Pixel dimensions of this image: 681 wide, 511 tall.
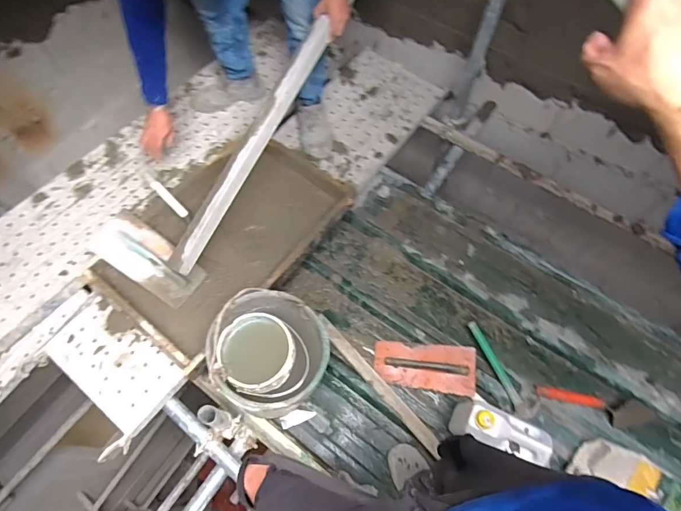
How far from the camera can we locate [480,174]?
8.033 feet

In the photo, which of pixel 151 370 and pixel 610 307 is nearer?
pixel 151 370

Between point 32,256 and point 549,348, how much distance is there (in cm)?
175.5

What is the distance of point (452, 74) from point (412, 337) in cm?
127.4

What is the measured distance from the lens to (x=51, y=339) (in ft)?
4.088

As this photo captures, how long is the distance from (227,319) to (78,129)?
1.494m

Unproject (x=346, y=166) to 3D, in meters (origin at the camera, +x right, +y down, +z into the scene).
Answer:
(0.022, -0.343, 1.611)

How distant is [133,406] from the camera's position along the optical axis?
1.149 meters

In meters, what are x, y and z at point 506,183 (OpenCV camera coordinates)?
(0.937, -0.404, 2.411)

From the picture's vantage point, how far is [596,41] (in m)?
0.380

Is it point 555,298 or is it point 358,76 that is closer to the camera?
point 555,298

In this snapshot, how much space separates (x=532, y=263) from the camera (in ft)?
5.076

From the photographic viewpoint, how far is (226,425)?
1.159m

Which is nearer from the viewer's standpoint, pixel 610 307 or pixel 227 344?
pixel 227 344

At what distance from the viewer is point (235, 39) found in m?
1.470

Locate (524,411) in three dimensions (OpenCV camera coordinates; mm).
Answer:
(564, 482, 1293)

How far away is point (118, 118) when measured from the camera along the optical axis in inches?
83.21

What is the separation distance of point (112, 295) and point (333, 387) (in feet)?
2.435

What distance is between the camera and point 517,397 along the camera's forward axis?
1308 mm

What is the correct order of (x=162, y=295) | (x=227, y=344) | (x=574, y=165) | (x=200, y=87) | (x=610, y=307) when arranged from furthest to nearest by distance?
(x=574, y=165) → (x=200, y=87) → (x=610, y=307) → (x=162, y=295) → (x=227, y=344)

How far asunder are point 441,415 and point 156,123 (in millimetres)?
1252

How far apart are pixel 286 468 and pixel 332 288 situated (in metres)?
0.838

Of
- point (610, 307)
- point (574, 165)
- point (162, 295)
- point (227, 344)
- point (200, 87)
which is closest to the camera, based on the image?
point (227, 344)
